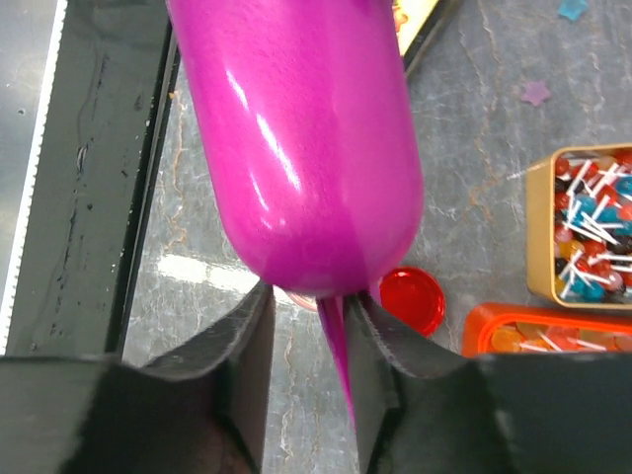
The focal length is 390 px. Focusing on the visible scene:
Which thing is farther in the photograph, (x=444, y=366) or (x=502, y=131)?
(x=502, y=131)

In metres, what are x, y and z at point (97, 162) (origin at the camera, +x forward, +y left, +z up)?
(0.391, 0.222, 0.077)

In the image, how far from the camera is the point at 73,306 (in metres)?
0.396

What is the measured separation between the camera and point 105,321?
0.392 metres

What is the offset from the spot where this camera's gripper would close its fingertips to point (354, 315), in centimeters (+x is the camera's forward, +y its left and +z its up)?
(-3.2, -1.4, -0.3)

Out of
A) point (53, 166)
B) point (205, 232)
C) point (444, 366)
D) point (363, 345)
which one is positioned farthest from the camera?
point (53, 166)

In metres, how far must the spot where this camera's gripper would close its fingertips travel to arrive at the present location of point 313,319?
0.215

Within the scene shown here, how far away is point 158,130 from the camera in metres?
0.383

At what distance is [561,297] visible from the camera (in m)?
0.295

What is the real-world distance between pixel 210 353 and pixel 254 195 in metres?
0.043

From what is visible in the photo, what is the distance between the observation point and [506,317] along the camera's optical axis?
27.7 cm

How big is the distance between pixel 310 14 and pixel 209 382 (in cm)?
8.8

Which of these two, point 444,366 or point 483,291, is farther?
point 483,291

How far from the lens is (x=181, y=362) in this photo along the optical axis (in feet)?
0.248

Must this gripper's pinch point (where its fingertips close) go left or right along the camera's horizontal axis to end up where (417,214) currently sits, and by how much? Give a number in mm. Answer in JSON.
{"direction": "right", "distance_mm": 33}

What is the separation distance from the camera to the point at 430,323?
330mm

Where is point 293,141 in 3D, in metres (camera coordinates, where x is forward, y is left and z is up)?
(0.101, 0.005, 0.025)

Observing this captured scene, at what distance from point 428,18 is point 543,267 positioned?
0.215 m

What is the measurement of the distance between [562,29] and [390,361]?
1.215 ft

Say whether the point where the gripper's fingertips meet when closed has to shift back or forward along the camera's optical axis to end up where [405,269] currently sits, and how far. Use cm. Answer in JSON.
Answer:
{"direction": "forward", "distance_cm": 18.5}

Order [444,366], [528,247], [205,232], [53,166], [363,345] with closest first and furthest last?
1. [444,366]
2. [363,345]
3. [528,247]
4. [205,232]
5. [53,166]

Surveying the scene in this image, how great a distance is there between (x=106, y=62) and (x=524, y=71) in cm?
39.9

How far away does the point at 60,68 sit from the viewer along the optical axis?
1.304 feet

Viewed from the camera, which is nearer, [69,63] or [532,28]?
[532,28]

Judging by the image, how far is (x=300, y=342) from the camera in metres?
0.358

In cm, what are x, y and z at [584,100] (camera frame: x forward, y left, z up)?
(31.8, -22.5, 11.5)

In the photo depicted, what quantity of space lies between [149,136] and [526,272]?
0.374 m
